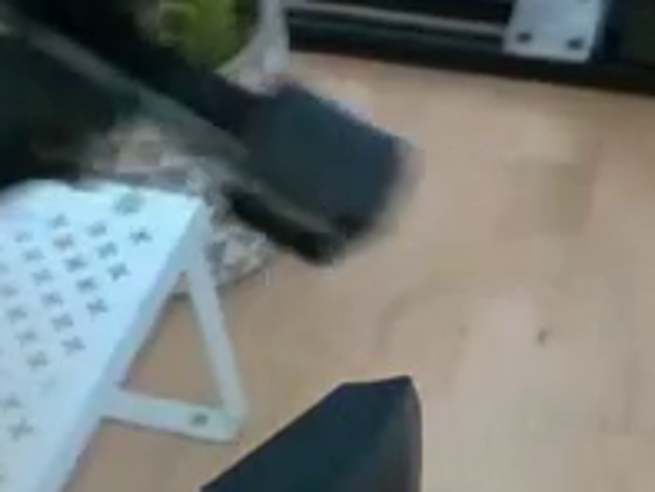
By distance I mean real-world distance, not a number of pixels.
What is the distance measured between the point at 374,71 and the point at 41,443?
0.382 meters

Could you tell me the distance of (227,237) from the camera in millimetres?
521

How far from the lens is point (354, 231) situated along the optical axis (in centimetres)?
21.2

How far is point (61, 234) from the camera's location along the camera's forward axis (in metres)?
0.387

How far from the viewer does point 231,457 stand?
478mm

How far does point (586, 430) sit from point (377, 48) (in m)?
0.291

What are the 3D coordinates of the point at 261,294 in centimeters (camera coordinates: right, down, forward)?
(-3.0, 2.3, 54.0)

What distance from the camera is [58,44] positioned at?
20.9 cm

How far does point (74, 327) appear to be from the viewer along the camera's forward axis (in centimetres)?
35.8

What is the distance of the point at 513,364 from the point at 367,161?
30.5 cm

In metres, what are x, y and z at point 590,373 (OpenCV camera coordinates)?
(0.121, 0.059, 0.486)

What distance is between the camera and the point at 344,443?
86 mm

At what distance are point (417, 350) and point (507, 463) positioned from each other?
0.239 ft

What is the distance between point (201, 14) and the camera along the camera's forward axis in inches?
18.08

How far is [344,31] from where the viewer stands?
66.2 centimetres

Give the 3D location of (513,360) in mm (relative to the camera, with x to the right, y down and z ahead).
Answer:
(87, 53, 496)
